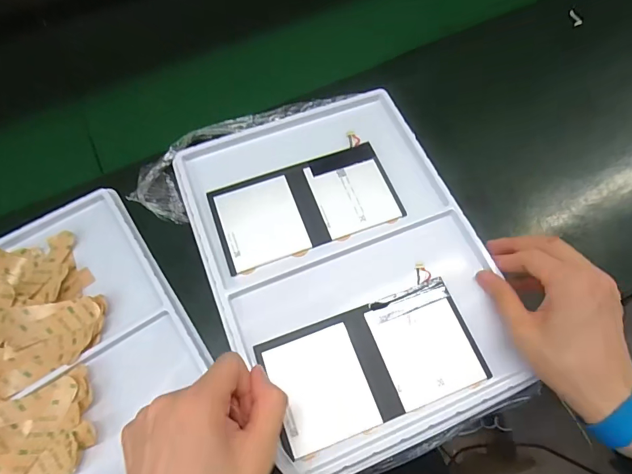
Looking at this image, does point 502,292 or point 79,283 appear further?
point 79,283

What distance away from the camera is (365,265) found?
46.6 cm

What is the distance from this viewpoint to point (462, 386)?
32.7cm

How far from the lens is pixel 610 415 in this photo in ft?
0.90

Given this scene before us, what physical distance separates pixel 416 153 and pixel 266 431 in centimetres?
30.2

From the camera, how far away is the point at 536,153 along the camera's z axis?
700 millimetres

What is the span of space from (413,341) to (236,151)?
0.25 metres

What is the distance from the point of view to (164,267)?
0.42 meters

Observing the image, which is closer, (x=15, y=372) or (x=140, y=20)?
(x=15, y=372)

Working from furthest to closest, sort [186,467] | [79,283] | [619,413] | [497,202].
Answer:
[497,202], [79,283], [619,413], [186,467]

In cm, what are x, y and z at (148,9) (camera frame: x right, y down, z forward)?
(-45.2, -61.3, 109.1)

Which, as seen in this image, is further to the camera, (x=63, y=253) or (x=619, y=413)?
(x=63, y=253)

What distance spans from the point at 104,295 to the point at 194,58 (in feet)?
3.21

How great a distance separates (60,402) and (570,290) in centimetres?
42.8

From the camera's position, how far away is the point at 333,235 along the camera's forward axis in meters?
0.38

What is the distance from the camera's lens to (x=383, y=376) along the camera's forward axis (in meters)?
0.33

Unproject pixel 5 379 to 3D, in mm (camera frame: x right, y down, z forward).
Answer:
(-270, 123, 352)

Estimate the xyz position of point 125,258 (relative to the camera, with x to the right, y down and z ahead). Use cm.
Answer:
(-19.2, 2.2, 40.9)

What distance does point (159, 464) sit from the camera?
0.720ft

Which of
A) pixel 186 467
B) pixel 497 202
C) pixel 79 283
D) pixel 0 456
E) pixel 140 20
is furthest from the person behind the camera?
pixel 140 20

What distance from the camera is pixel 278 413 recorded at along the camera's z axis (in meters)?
0.25

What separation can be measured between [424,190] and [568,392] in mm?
207

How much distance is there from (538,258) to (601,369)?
3.57 inches
